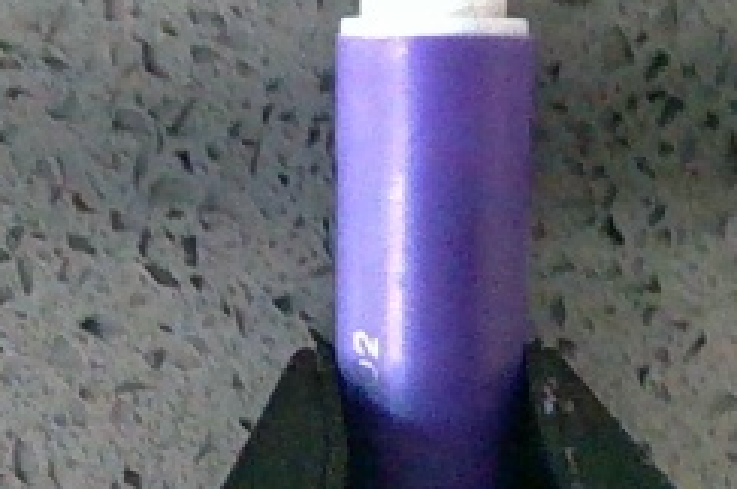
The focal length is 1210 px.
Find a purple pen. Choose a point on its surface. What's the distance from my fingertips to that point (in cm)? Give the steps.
Where the fingertips would meet: at (411, 398), depth ≈ 10.2 cm
Purple pen: at (436, 64), depth ≈ 8.8 cm
Forward = object depth − fingertip depth = 8.8 − 10.2 = -1.4 cm
Right of the fingertips ≈ 0.1 cm
Down from the fingertips ≈ -2.7 cm
Distance = √(forward² + right² + down²) = √((-1.4)² + 0.1² + (-2.7)²) = 3.0 cm
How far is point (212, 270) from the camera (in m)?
0.10
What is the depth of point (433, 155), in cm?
8.9
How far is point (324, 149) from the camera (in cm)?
10.3
